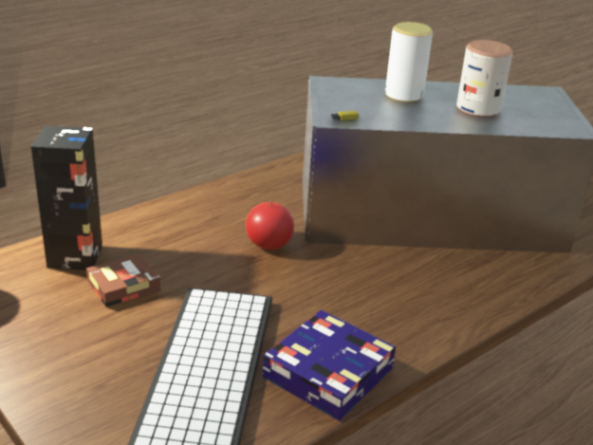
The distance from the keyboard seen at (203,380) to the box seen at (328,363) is 165 mm.
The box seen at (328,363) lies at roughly 1051 mm from the camera.
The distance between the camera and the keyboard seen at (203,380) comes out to 1045 mm.
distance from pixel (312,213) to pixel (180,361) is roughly 384 mm
